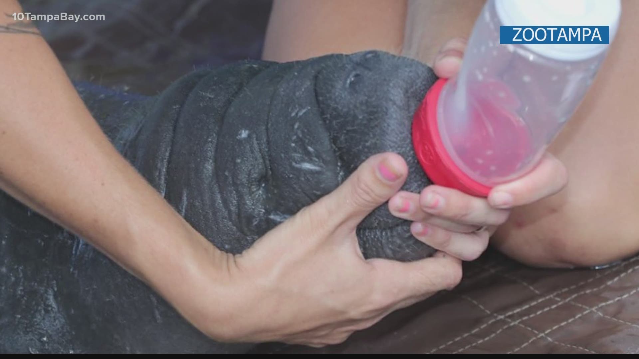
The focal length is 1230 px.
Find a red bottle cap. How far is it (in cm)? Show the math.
Location: (437, 149)
Edges: (420, 105), (468, 193)
Size in pixels = sqrt((468 - 420)**2 + (193 - 105)**2) = 100 px
Physical size ~ 5.4 cm
Depth = focal length * physical size / size in pixels = 1230 * 5.4 / 100 = 66.4 cm
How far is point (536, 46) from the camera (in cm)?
59.6
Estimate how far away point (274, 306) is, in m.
0.71
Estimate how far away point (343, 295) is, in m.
0.72
